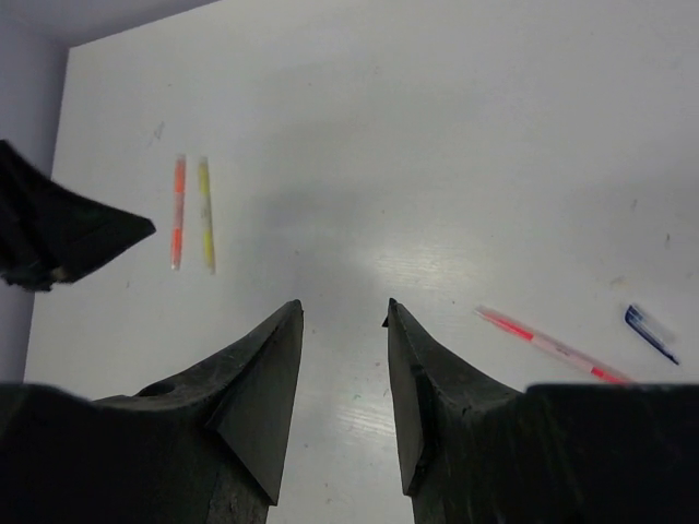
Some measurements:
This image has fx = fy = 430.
- For the blue pen near (637, 319) to switch to the other side of the gripper, must it move right or left in the camera's view?
- Left
- If you covered the right half of this photo with your hand, would most of the blue pen near (637, 319) still be visible?
- No
- With the gripper at the image centre, which of its sides is more likely to bump the red-pink pen near (544, 343), right or left?
- Right
